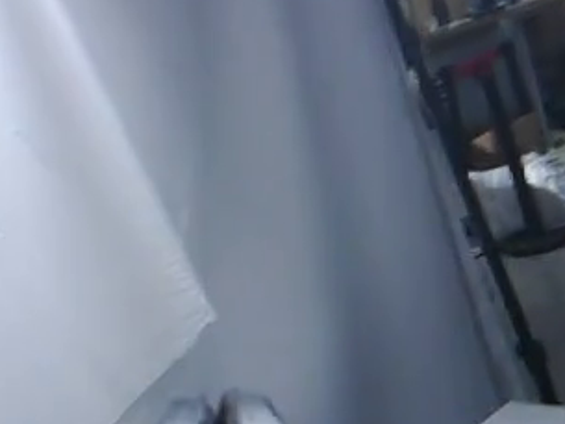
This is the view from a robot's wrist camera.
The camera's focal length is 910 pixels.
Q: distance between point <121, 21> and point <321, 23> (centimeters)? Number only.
25.5
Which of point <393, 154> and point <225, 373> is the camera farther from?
point <393, 154>
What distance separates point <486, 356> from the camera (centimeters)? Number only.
117.2
